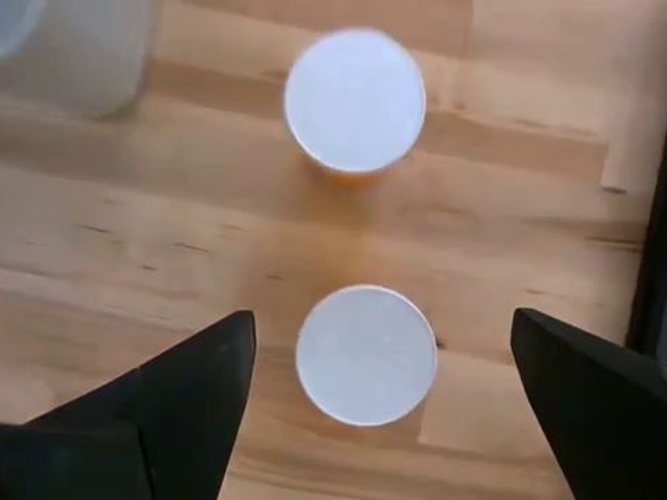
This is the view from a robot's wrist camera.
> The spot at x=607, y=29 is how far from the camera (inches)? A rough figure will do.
The depth is 8 in.
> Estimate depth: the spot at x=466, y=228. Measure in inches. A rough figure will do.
8 in from the camera.
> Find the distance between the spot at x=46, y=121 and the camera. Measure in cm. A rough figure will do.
I'd estimate 21 cm.
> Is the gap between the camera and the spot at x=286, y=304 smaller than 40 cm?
Yes
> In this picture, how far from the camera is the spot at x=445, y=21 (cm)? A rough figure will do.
It's 20 cm away.
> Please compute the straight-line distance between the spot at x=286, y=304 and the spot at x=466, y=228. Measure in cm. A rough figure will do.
About 9 cm, straight-line.
